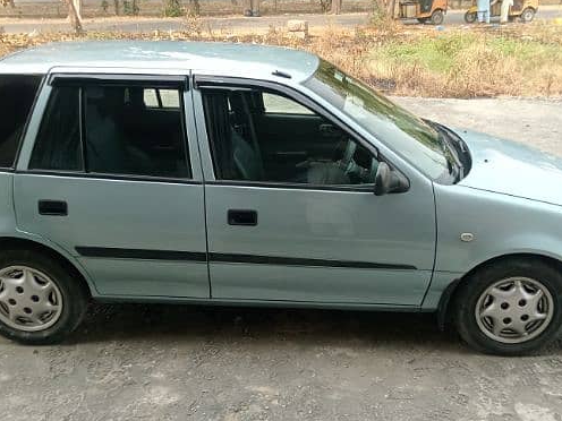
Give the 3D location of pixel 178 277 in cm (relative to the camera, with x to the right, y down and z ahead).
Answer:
(-58, 39, 387)

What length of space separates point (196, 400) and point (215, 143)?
4.54 feet

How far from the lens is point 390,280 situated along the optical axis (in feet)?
12.2

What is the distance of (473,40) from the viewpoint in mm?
17487

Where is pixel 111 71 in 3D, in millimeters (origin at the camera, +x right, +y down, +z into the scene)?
(-936, -767, 3808)

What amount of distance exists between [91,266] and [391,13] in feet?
76.8

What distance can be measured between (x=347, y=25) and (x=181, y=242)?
24.3 meters

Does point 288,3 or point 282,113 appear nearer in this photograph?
point 282,113

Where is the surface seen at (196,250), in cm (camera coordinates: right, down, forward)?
(-47, 23, 378)

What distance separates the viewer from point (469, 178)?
12.4ft

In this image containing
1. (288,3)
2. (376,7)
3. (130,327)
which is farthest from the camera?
(288,3)

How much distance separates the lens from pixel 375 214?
11.8ft

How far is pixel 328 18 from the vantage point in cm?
2956

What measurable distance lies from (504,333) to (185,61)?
241 cm

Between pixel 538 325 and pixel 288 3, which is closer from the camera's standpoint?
pixel 538 325

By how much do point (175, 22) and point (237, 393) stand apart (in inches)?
1077

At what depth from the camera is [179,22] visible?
28.7 m

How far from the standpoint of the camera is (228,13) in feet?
117

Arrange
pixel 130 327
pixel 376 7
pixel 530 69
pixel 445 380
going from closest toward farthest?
1. pixel 445 380
2. pixel 130 327
3. pixel 530 69
4. pixel 376 7

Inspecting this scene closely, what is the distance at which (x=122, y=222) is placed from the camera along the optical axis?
12.4ft

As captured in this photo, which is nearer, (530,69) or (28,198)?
(28,198)

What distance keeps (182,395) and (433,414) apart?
1303 mm

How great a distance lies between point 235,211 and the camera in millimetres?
3684
